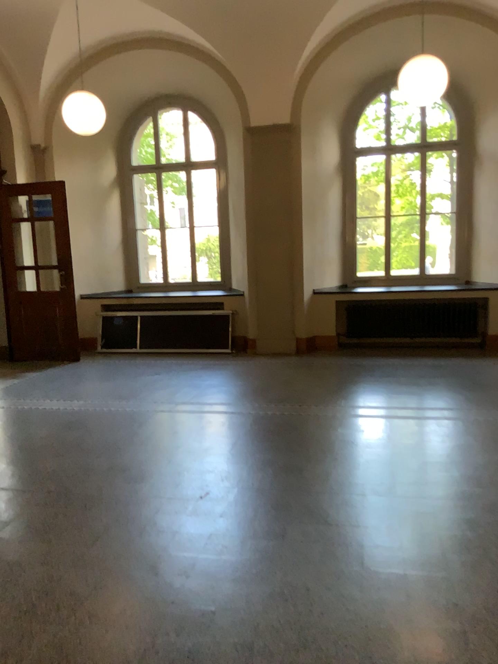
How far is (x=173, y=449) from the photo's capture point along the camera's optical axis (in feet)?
14.1

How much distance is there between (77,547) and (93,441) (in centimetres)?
169

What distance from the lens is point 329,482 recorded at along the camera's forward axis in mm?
3555

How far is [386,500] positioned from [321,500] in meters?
0.38

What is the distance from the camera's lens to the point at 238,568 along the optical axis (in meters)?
2.63

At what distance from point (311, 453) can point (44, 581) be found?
208 cm

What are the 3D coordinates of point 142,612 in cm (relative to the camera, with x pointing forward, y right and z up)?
(232, -44, -121)

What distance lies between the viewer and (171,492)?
350 cm

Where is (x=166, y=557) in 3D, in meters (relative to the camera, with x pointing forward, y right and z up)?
(2.75, -0.41, -1.16)

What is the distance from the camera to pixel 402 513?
10.2ft

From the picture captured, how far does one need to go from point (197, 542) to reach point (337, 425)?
2089 millimetres

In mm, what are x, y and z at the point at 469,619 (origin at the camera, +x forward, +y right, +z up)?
(2209, 890, -1186)

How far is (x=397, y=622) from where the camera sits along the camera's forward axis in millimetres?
2201

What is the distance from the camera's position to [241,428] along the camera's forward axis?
15.5ft

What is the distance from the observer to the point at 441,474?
3.62m

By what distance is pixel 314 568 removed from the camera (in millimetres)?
2600
